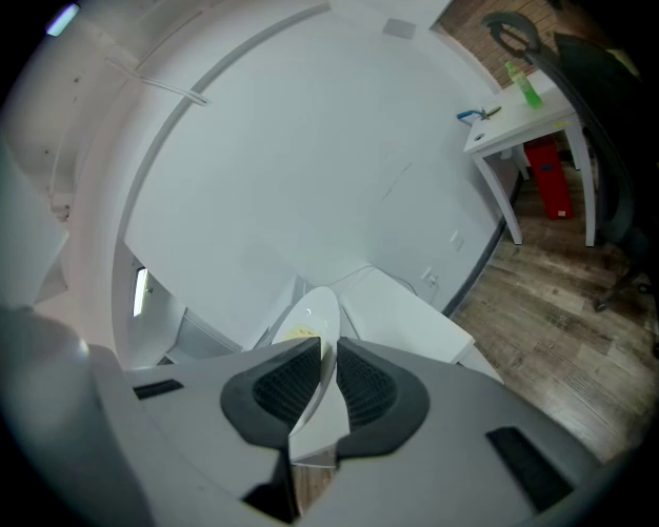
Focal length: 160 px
Between the surface at column 448, row 249 and the surface at column 194, row 225, the lens is nearest to the surface at column 194, row 225.
Between the surface at column 422, row 136 and the surface at column 199, row 345, the lens is nearest to the surface at column 422, row 136.
Relative to the camera, the surface at column 252, row 288 sits at a depth of 80cm.
Out of the surface at column 461, row 280 and the surface at column 371, row 325, closest to the camera is the surface at column 371, row 325.
The real-world distance between the surface at column 461, row 280 and the surface at column 371, row 325 is approximately 90cm.
